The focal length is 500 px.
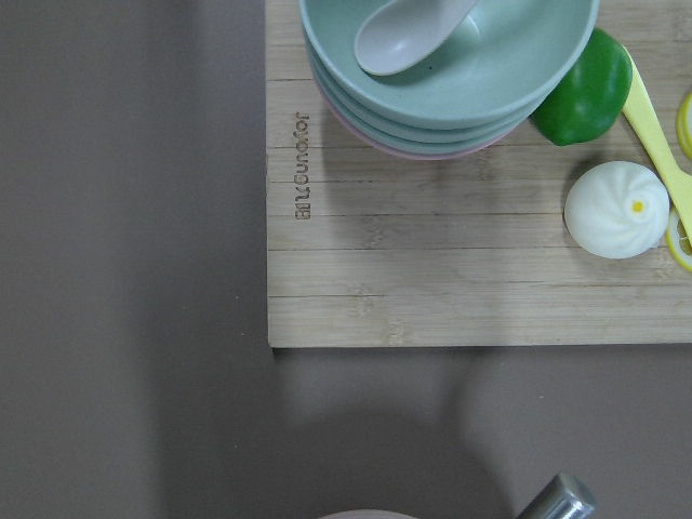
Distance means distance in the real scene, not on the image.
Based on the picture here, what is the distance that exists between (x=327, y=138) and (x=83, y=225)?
0.180 m

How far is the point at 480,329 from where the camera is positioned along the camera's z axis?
32.7 cm

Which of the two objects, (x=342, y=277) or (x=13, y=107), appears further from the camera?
(x=13, y=107)

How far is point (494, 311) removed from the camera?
0.326 meters

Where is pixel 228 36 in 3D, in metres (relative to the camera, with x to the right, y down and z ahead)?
(-0.082, -0.153, 0.345)

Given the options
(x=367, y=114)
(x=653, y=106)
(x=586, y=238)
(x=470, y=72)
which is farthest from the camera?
(x=653, y=106)

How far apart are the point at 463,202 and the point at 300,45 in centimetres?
14.8

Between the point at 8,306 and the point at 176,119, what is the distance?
0.579ft

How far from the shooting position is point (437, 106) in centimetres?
26.2

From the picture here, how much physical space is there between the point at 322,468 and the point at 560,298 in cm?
19.6

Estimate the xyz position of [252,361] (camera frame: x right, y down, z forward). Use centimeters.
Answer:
(-6.5, 7.2, 34.4)

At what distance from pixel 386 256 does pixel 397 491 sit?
0.161 meters

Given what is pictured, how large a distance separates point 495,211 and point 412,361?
0.377ft

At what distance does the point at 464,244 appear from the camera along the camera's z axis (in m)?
0.326

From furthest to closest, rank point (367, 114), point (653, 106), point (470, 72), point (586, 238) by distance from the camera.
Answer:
point (653, 106) → point (586, 238) → point (470, 72) → point (367, 114)

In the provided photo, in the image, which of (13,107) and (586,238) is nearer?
(586,238)

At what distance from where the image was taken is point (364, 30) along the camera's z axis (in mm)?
267

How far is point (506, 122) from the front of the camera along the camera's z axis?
233 millimetres

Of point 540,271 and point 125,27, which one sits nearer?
point 540,271

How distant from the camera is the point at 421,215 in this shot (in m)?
0.327

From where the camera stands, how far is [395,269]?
0.327 m

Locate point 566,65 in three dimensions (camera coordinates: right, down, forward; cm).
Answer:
(9.5, -8.4, 21.8)

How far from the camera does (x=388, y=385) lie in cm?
34.2
